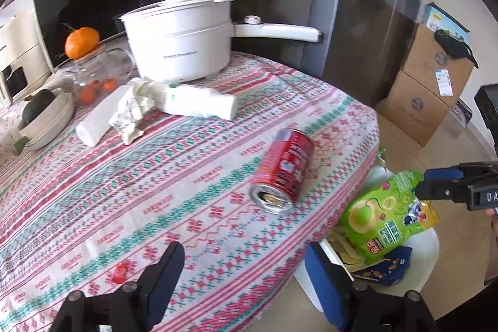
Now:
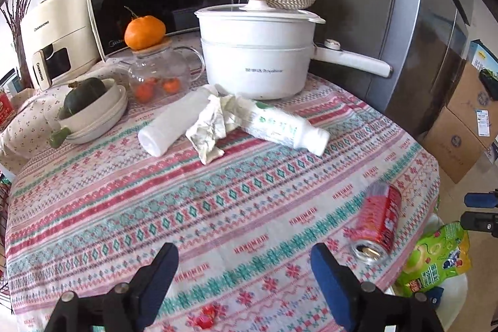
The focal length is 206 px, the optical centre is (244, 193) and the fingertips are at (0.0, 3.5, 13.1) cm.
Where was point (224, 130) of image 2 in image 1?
[140, 112]
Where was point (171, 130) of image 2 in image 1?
[103, 122]
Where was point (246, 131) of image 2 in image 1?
[164, 111]
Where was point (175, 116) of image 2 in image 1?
[107, 109]
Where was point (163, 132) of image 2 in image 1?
[96, 125]
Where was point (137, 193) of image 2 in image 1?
[76, 178]
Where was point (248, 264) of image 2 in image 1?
[154, 222]
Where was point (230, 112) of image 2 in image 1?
[143, 96]
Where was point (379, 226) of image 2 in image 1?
[272, 169]
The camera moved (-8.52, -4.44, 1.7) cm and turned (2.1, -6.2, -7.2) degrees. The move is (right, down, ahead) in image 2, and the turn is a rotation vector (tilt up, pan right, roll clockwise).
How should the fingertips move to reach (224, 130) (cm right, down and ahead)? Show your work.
Match in image 1: (140, 112)
Lens distortion: too large to triangulate
Depth by eye ≈ 26.5 cm
Right of the camera ≈ -2.7 cm
Down from the camera ≈ -8.5 cm
Offset = (right, down, depth) - fingertips = (-2.7, -8.5, 26.5) - (0.0, 3.5, 13.1) = (-2.7, -12.0, 13.4) cm
Would the fingertips close on that exact spot? no
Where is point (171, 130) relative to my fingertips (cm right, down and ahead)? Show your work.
Match in image 1: (103, 122)
Lens distortion: too large to triangulate
Depth by eye ≈ 27.9 cm
Right of the camera ≈ -10.7 cm
Down from the camera ≈ -9.3 cm
Offset = (right, down, depth) - fingertips = (-10.7, -9.3, 27.9) - (0.0, 3.5, 13.1) = (-10.7, -12.8, 14.8) cm
Would the fingertips close on that exact spot? no
